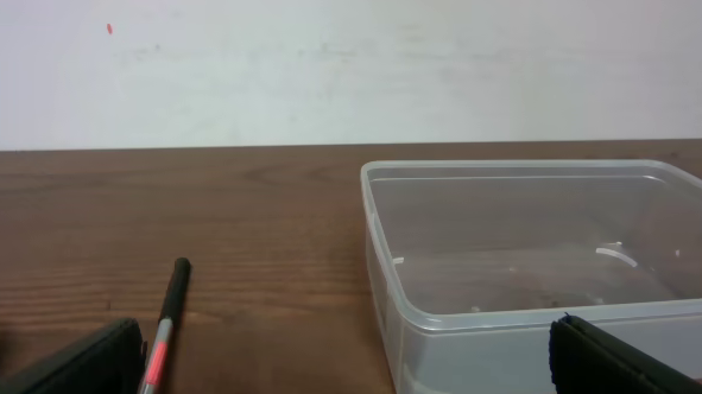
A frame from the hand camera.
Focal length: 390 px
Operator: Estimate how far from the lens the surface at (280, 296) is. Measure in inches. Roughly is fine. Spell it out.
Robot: Thirteen inches
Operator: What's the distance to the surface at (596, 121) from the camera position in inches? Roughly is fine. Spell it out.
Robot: Twenty-seven inches
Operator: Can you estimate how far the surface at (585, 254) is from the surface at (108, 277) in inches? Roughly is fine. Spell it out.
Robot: Nineteen inches
